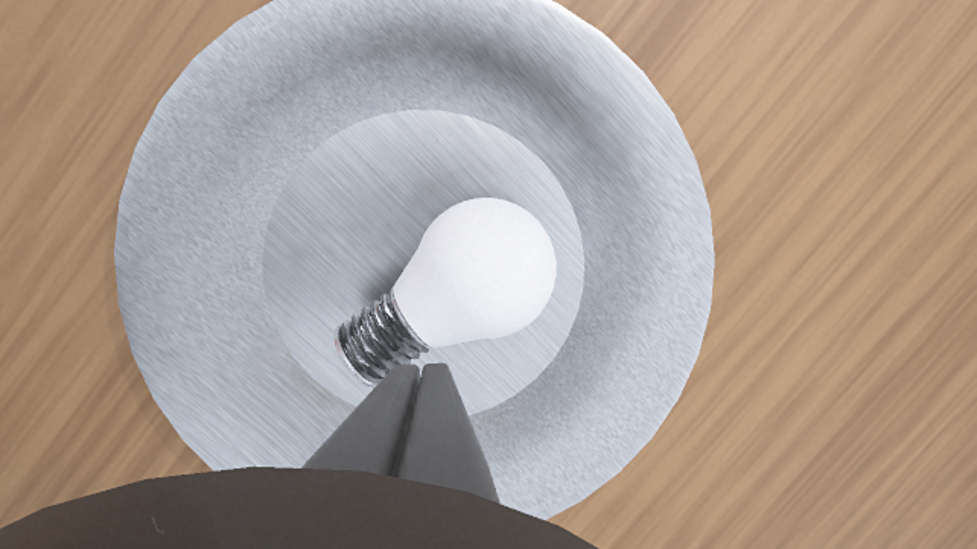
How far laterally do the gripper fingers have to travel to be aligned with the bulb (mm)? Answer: 6 mm to the right
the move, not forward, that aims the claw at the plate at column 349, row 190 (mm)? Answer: 35 mm to the left; 32 mm up
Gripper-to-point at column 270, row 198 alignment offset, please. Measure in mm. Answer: 64 mm to the left; 30 mm up
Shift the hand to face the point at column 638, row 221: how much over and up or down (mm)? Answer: 73 mm to the right; 21 mm up
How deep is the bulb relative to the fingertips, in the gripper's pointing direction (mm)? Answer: Approx. 45 mm
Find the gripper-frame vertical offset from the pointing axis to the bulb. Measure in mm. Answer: 8 mm up
